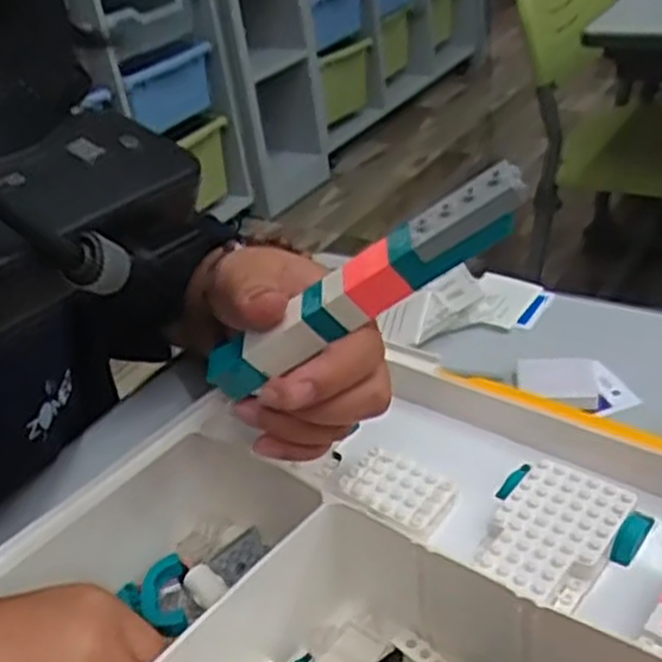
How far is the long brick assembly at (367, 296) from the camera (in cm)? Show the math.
Endpoints: (214, 388), (524, 186)
Physical size ≈ 13.0 cm
Size in pixels = √((524 − 214)² + (388 − 186)²) = 370 px
Focal length ≈ 820 px
Depth = focal length × physical size ÷ size in pixels = 820 × 13.0 ÷ 370 = 28.8 cm
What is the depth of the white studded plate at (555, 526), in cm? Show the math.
Endpoints: (584, 471), (518, 597)
Physical size ≈ 6.0 cm
Size in pixels = √((584 − 518)² + (597 − 471)²) = 142 px
Depth = focal length × physical size ÷ size in pixels = 820 × 6.0 ÷ 142 = 34.6 cm
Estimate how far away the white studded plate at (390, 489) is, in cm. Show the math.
Endpoints: (340, 466), (441, 522)
Physical size ≈ 5.2 cm
Size in pixels = √((441 − 340)² + (522 − 466)²) = 115 px
Depth = focal length × physical size ÷ size in pixels = 820 × 5.2 ÷ 115 = 37.1 cm
